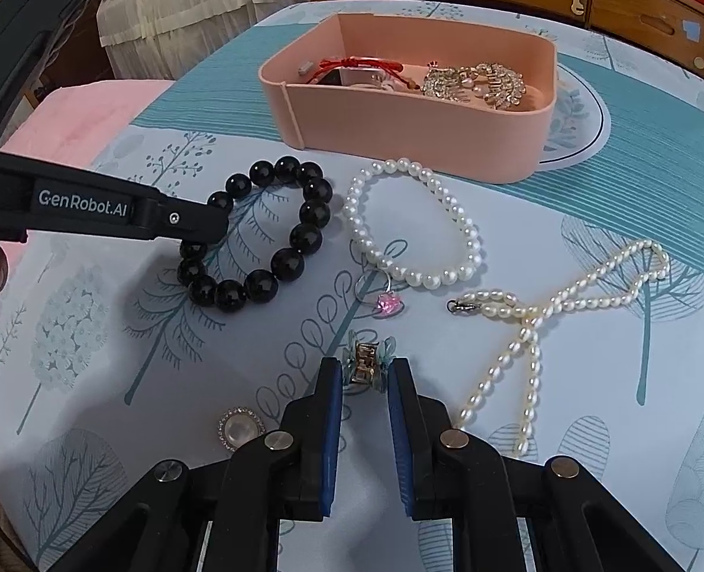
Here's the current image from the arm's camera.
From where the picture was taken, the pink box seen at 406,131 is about 17 centimeters away.
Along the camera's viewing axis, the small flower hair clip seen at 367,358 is 14 centimeters out.
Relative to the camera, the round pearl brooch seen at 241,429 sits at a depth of 14 centimeters.
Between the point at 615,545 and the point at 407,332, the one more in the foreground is the point at 615,545.
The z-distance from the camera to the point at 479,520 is 5 centimeters.
